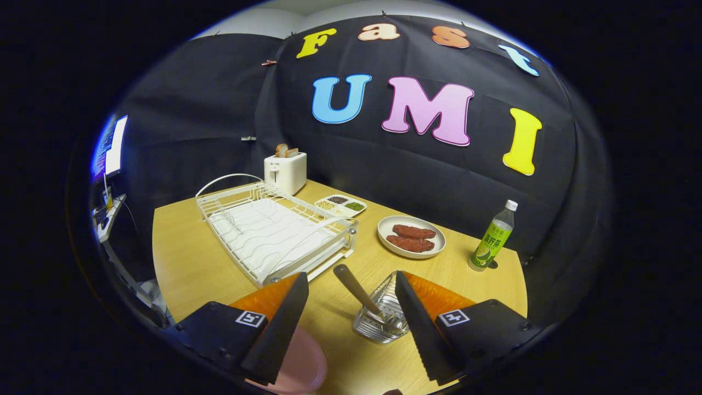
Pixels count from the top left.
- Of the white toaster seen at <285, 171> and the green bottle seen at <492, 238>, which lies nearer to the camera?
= green bottle
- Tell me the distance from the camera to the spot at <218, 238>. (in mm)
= 357
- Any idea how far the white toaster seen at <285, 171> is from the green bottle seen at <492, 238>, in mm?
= 640
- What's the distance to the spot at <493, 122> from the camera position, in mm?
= 442
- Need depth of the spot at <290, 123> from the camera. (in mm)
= 841
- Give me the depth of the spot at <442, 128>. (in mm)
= 542
